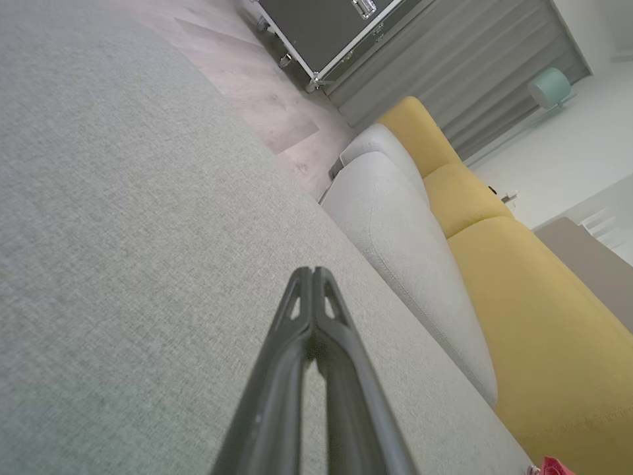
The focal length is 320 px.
- Which is at a greater distance from the camera, the surface at <566, 144> or the surface at <227, 28>? Answer in a sentence.
- The surface at <566, 144> is deeper.
- Work out how far the surface at <177, 445> is from the camera's viewpoint. Tell me briefly.
- 0.4ft from the camera.
- For this image, is the camera closer to the surface at <366, 307> or not, when compared with the surface at <343, 82>?
- yep
- So how much further back is the surface at <550, 54> than the surface at <284, 150>, then? Answer in a sentence.
- Depth difference is 4.8ft.
